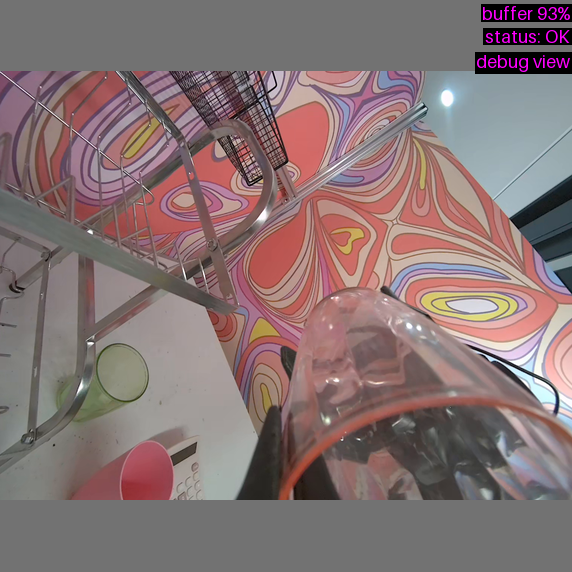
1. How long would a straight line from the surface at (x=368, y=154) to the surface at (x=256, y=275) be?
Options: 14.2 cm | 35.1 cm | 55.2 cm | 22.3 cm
55.2 cm
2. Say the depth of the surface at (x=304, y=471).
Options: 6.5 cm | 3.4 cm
6.5 cm
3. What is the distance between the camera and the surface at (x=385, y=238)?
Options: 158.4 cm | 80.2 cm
80.2 cm
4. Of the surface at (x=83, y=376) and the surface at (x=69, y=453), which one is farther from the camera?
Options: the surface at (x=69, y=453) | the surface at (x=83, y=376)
the surface at (x=69, y=453)
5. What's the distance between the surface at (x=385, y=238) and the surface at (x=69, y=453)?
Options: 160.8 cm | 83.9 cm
83.9 cm
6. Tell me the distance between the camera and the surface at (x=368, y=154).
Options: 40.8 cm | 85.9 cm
85.9 cm
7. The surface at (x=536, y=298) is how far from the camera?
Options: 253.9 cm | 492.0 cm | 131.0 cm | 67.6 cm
67.6 cm
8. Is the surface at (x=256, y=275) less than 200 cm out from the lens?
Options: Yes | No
Yes
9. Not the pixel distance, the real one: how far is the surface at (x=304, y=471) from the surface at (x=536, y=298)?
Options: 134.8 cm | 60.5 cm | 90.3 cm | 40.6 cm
90.3 cm
